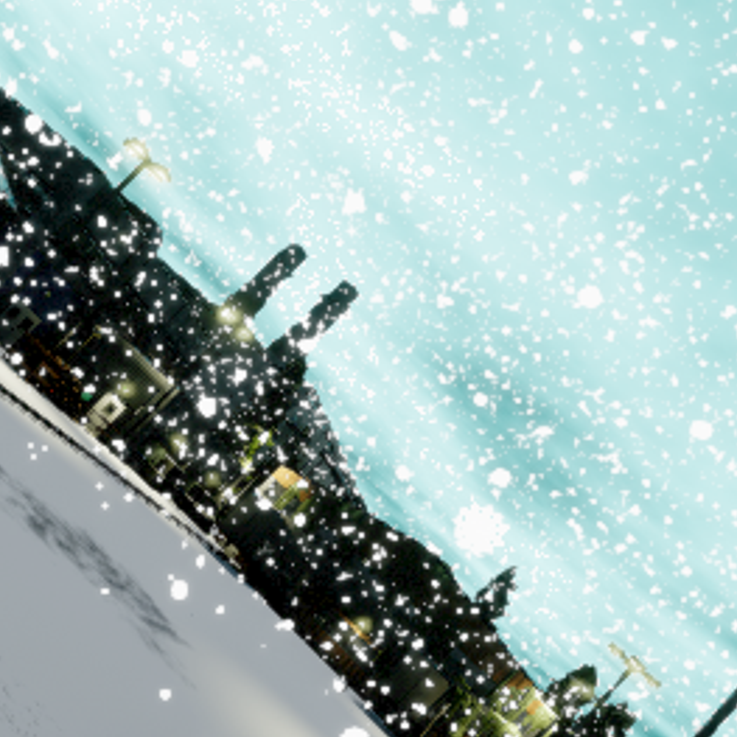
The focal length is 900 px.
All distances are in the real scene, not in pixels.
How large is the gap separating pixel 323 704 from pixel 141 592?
15165mm

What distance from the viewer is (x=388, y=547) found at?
6438 cm

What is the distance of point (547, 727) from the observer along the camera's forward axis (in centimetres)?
5885

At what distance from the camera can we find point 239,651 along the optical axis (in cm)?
2460

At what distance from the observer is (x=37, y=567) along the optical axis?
1274 cm

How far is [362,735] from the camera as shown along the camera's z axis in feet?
15.2

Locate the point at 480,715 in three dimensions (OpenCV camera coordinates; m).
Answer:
(6.40, 22.11, 59.93)

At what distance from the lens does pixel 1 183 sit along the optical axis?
42.0 m

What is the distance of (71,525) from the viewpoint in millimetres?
18376

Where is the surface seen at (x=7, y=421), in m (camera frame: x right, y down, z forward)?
(-10.16, 1.49, 23.54)

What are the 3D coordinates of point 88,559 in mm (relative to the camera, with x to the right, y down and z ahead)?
(-5544, 3736, 16799)

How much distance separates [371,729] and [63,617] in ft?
104

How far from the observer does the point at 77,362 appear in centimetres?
4890

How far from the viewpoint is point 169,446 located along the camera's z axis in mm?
51207

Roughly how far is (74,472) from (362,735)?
24.3 meters
